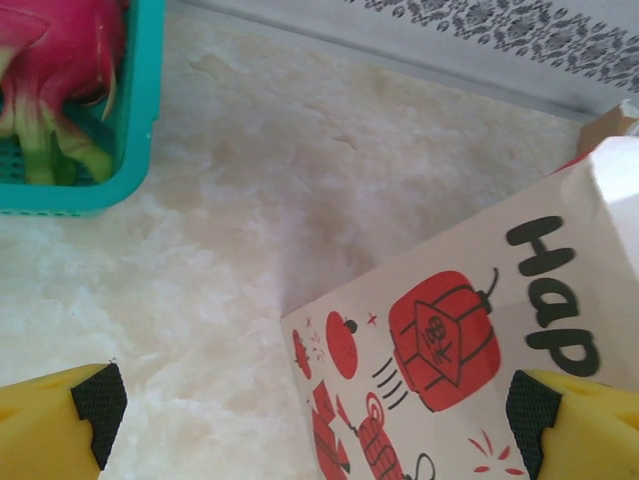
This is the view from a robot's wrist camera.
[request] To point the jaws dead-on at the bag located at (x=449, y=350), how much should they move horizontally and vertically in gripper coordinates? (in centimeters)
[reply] The sideways and vertical offset from the gripper's axis to the bag located at (x=449, y=350) is 4.8 centimeters right and 2.3 centimeters down.
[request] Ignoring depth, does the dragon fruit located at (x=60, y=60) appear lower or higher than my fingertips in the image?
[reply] The dragon fruit located at (x=60, y=60) is higher in the image.
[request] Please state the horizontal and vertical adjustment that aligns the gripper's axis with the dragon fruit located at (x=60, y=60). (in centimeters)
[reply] The alignment correction needed for the dragon fruit located at (x=60, y=60) in the gripper's frame is 17.3 centimeters left and 6.8 centimeters up.
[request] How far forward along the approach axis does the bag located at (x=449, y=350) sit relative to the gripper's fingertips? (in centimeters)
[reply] Along where the gripper points, the separation between its tips and the bag located at (x=449, y=350) is 4.0 centimeters.
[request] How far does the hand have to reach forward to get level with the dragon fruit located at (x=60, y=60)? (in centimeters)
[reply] In the pointing direction, the distance still to close between the jaws and the dragon fruit located at (x=60, y=60) is 21.9 centimeters.
